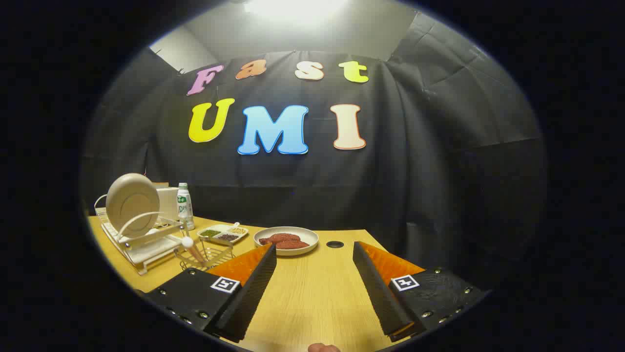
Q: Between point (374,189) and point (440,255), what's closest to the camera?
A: Point (440,255) is nearer the lens.
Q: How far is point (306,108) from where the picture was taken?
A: 761 millimeters, roughly.
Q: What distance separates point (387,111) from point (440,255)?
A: The distance is about 883 millimeters.
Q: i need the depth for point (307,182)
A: Around 749 millimeters.
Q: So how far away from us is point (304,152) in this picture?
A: Point (304,152) sits about 752 millimeters away.
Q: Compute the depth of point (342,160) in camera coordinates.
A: Point (342,160) sits about 764 millimeters away.
